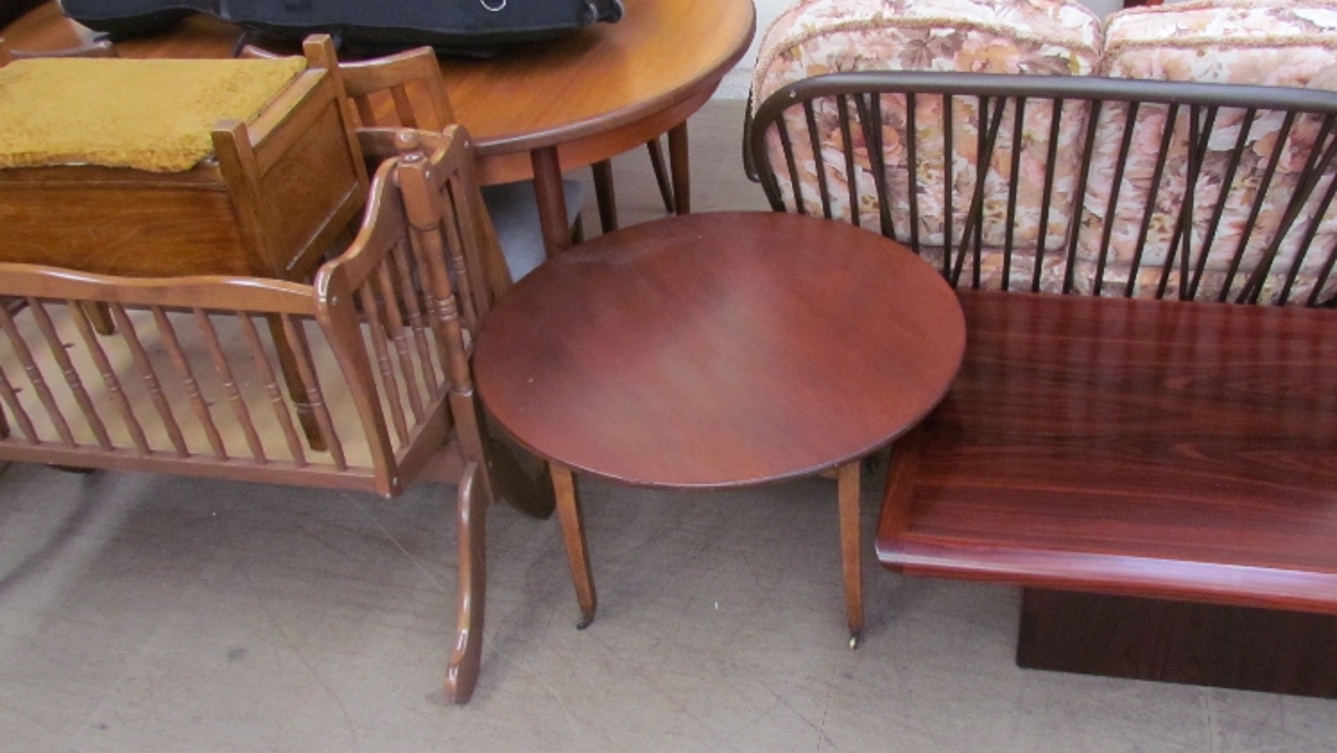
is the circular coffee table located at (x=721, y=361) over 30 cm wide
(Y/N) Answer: Y
